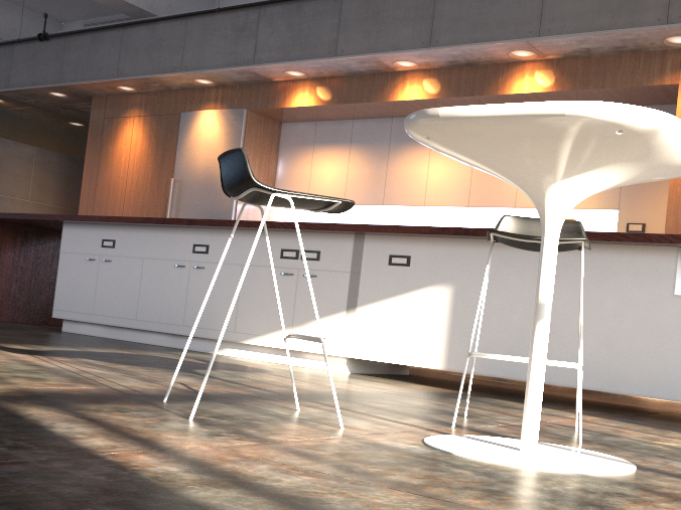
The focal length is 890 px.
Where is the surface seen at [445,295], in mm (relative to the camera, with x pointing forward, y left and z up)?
(5375, -638, -244)

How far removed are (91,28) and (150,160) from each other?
158 centimetres

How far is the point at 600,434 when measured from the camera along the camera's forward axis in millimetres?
3445

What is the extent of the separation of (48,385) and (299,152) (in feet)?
22.2

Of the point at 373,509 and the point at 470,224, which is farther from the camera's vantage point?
the point at 470,224

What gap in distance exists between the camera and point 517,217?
3.54 metres

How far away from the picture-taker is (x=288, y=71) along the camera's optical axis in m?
8.87

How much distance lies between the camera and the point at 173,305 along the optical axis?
22.1 feet

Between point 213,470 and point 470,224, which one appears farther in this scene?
point 470,224

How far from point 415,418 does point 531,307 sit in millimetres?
1946

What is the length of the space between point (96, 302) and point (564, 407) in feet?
13.4

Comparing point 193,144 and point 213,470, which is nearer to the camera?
point 213,470

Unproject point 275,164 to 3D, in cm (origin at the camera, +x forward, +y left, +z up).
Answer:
(986, 71, 99)

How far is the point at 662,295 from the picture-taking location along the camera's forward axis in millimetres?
4601

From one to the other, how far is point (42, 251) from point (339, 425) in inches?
262

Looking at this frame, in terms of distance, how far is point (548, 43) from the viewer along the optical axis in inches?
280

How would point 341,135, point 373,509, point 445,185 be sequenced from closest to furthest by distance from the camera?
point 373,509 < point 445,185 < point 341,135

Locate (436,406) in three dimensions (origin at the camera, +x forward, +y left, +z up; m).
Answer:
(3.92, -0.43, -0.68)

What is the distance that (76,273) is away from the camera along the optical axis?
7462 millimetres

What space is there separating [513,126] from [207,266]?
176 inches

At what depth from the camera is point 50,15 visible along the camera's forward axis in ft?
40.1

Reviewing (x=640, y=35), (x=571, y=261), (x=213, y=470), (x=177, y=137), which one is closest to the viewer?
(x=213, y=470)

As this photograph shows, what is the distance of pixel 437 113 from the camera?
2.46m
